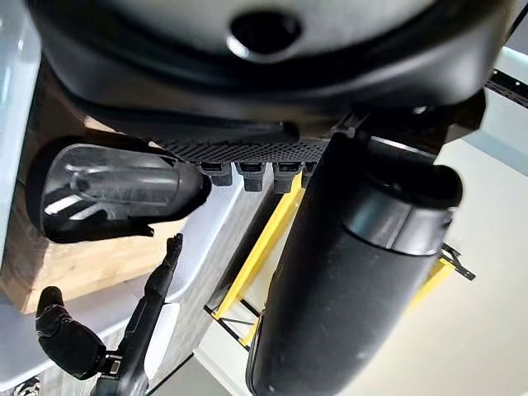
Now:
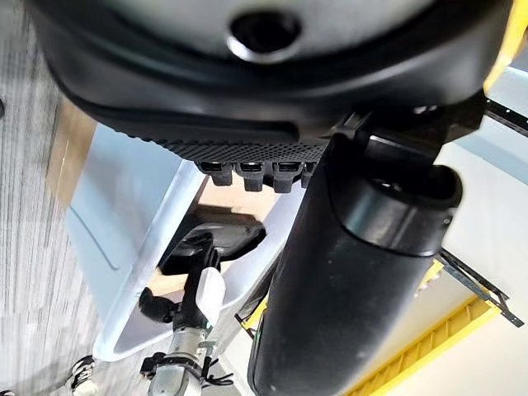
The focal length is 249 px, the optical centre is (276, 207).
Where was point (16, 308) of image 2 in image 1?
out of view
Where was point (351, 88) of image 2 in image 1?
on the gripper
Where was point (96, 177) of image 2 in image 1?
out of view
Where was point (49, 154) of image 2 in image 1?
out of view
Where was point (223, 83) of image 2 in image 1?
on the gripper
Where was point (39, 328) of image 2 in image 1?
out of view
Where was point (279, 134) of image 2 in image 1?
on the gripper
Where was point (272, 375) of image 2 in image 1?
on the gripper
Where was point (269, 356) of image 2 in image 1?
on the gripper
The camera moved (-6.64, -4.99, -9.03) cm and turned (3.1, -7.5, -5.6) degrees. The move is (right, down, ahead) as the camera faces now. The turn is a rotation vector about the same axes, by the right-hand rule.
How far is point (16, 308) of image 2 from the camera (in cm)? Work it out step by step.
Same point in image 1: out of view, so can't triangulate
Depth by eye ≈ 71.2 cm
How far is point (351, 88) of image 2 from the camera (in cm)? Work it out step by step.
Same point in image 1: it moves with the camera, so can't triangulate
Depth by eye ≈ 4.6 cm
